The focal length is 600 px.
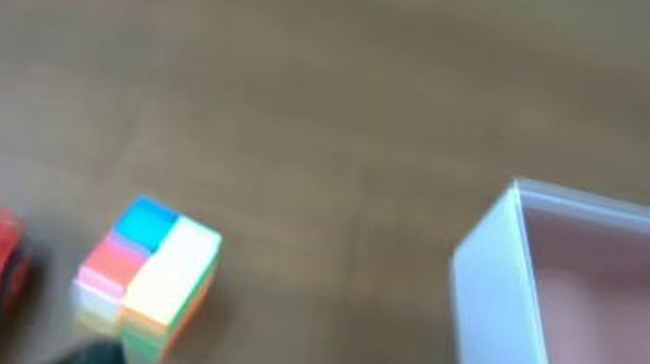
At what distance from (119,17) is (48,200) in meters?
0.165

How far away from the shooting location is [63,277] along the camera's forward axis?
0.345 m

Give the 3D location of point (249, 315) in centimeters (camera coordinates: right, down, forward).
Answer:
(-4.2, 7.7, 35.8)

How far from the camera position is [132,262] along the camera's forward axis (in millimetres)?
305

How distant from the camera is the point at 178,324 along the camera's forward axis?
1.071ft

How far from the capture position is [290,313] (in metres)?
0.363

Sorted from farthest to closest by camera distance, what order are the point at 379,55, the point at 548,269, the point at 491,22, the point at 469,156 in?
the point at 491,22
the point at 379,55
the point at 469,156
the point at 548,269

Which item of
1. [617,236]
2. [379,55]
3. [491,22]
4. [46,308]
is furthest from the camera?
[491,22]

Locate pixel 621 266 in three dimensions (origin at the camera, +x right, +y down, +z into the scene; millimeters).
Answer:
(222, 64, 420)

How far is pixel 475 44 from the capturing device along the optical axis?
0.566 meters

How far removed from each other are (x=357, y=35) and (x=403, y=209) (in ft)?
0.596

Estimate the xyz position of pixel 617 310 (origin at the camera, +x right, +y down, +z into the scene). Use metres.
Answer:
(0.221, 0.098, 0.426)

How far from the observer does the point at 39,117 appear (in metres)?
0.398

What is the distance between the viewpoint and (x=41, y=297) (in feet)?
1.105

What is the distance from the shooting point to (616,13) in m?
0.620

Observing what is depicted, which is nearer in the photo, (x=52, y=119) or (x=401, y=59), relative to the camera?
(x=52, y=119)

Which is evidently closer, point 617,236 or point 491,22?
point 617,236

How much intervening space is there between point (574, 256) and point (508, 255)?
107mm

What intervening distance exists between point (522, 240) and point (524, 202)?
4.1 cm

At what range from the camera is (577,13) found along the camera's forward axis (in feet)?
2.063

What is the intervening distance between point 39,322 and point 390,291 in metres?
0.196

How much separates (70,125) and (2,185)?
55 millimetres

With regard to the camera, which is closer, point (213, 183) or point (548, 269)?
point (213, 183)
